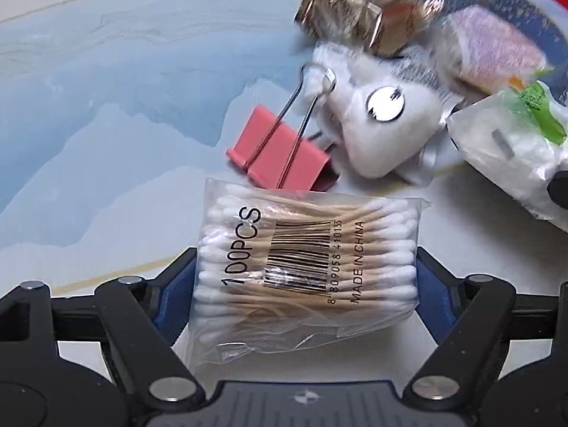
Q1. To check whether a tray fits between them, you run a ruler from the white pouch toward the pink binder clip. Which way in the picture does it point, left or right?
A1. Left.

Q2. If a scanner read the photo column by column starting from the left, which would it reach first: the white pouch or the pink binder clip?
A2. The pink binder clip.

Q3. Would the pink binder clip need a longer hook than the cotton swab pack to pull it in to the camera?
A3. Yes.

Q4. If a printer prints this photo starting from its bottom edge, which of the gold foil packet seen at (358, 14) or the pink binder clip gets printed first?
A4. The pink binder clip.

